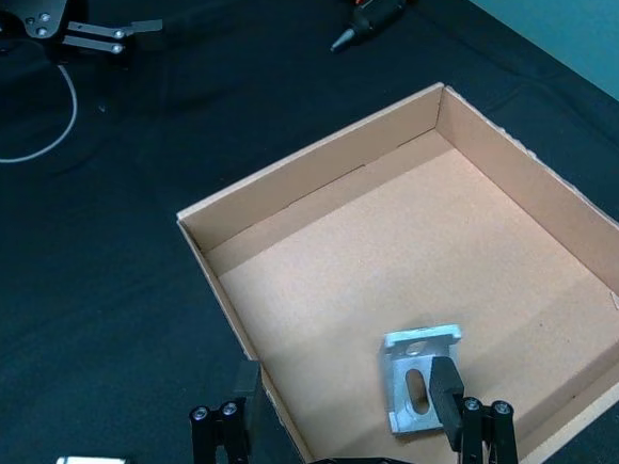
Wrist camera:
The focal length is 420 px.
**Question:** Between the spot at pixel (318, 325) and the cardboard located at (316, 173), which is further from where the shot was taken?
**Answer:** The cardboard located at (316, 173).

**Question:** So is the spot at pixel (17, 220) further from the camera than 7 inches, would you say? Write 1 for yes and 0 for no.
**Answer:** 1

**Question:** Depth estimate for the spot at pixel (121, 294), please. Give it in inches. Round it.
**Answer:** 11 inches.

